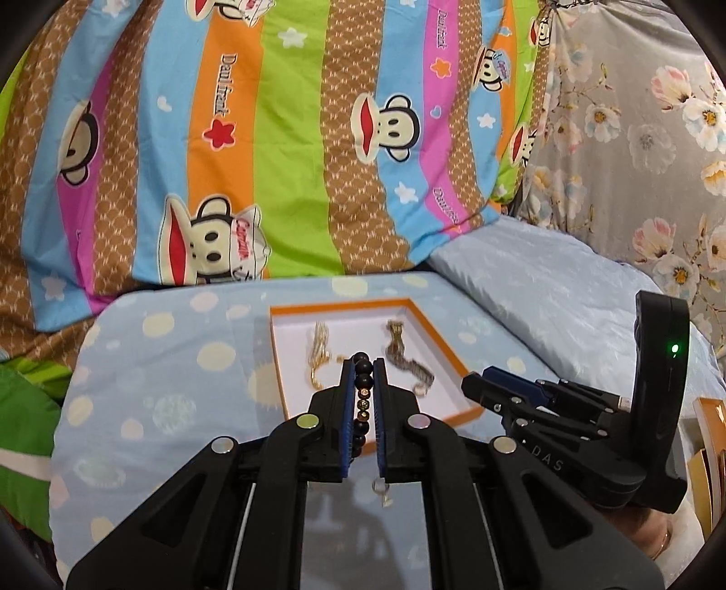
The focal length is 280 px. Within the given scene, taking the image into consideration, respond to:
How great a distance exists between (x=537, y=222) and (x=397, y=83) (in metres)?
0.896

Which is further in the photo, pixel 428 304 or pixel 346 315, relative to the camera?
pixel 428 304

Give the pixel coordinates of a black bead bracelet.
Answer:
(362, 395)

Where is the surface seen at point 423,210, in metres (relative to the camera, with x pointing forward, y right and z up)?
(0.653, 0.150, 0.207)

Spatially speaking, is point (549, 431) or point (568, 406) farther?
point (568, 406)

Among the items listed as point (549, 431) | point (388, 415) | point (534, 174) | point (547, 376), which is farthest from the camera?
point (534, 174)

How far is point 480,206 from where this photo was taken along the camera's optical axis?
75.5 cm

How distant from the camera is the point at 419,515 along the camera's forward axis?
0.596ft

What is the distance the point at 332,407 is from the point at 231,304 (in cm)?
35.0

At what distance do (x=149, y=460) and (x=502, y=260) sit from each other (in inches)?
28.71

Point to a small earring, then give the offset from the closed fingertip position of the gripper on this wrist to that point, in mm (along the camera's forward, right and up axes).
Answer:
(380, 488), offset (71, 16, -135)

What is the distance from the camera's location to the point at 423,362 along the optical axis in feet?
1.145

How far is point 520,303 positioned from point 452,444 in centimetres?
47.8

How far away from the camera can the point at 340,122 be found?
1.783 feet

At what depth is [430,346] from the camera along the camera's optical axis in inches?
14.51

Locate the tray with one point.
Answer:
(282,368)

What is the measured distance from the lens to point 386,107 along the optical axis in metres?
0.583

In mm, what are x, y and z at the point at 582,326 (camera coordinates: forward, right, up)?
(422, 434, -63)

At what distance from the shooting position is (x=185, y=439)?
20.0cm

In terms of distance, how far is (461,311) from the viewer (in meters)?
0.469
